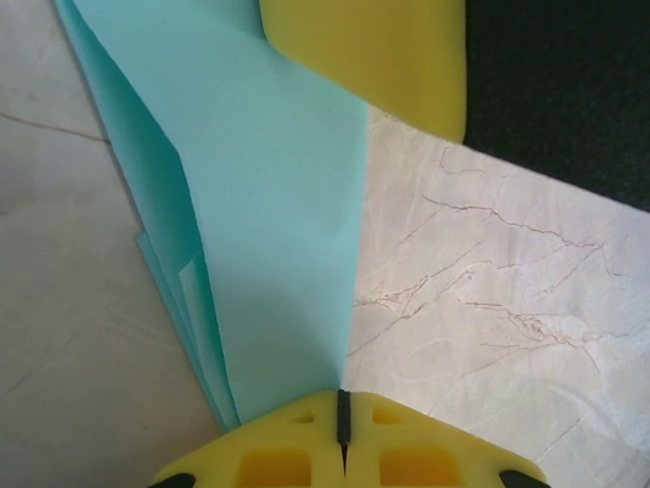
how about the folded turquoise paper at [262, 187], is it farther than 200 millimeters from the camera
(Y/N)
N
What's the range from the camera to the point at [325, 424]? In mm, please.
Approximately 77 millimeters.
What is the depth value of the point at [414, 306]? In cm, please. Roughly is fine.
That's 11 centimeters.
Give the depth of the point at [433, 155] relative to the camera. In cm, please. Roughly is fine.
I'd say 10 centimeters.
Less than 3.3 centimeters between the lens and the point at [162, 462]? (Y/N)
N
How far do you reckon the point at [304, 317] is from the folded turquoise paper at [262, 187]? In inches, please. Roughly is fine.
Best guess: 1 inch.
